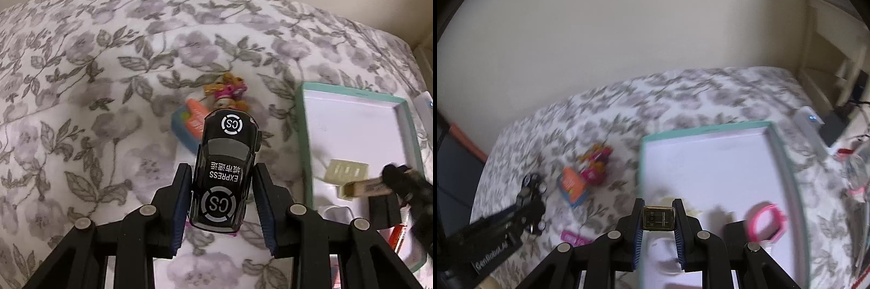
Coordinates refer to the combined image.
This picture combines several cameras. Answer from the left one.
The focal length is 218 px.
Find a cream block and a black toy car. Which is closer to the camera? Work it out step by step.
Cream block: pixel (348, 171), depth ≈ 20.5 cm
Black toy car: pixel (226, 171), depth ≈ 10.4 cm
Compare the depths: 10.4 < 20.5
Answer: black toy car
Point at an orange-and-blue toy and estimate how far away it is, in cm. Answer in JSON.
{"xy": [191, 124], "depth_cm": 21.3}
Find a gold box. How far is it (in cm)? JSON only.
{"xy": [368, 186], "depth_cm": 14.4}
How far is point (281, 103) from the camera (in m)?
0.29
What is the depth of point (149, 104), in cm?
27.0
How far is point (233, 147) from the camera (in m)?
0.11
